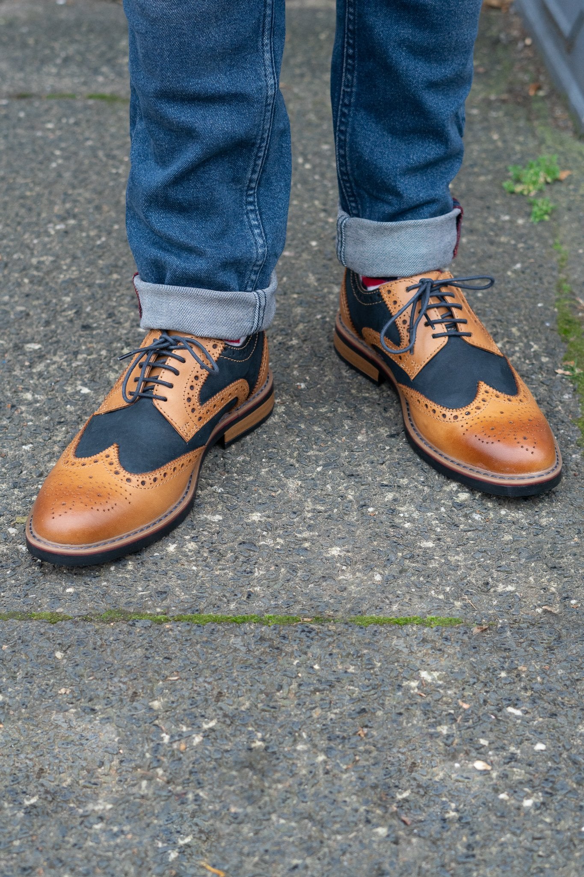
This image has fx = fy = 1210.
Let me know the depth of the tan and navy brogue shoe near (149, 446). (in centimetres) 108.6 centimetres
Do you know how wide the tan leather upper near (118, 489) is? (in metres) 0.106 metres
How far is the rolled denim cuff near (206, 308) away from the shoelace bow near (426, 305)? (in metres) 0.219 metres
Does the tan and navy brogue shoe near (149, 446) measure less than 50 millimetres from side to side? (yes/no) no
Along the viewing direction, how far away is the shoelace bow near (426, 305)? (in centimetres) 116.6 centimetres
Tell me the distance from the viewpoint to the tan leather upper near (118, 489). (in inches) 41.9 inches
